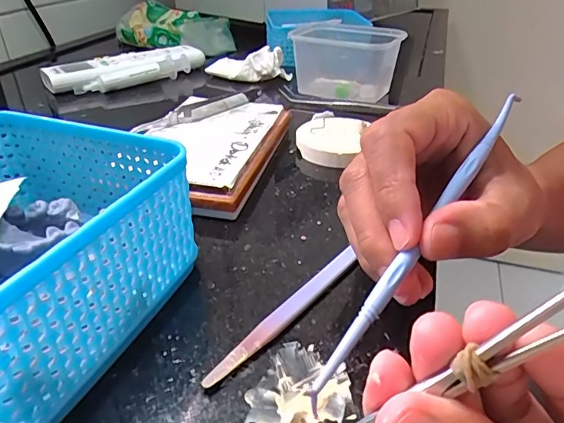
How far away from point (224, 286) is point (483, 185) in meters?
0.127

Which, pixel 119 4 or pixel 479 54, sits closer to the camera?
pixel 119 4

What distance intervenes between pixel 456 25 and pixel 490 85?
0.714 feet

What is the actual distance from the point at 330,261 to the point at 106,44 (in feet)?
2.280

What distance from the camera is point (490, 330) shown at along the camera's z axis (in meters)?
0.113

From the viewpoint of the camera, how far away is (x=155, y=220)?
0.191m

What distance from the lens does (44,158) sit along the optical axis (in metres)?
0.252

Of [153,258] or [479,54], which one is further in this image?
[479,54]

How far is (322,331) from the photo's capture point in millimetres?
201

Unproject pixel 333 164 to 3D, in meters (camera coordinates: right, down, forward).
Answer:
(0.037, -0.034, 0.335)

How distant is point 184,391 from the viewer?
17.4 cm

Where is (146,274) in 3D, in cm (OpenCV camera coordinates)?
(-5.7, 2.6, 19.3)

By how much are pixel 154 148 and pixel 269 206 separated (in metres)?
0.092

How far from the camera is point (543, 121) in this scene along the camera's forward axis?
1.343 metres

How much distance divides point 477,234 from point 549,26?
1333mm

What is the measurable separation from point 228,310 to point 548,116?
1418 millimetres

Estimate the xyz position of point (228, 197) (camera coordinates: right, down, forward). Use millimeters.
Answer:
(-31, -8, 267)

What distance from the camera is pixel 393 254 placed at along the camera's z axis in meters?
0.171

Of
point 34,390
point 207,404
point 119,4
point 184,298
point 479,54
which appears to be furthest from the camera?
point 479,54

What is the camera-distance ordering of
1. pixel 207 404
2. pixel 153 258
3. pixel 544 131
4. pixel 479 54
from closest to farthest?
pixel 207 404 < pixel 153 258 < pixel 479 54 < pixel 544 131

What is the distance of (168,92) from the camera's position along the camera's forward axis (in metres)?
0.518

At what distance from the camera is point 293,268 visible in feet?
0.778

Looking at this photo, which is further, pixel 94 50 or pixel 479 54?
pixel 479 54
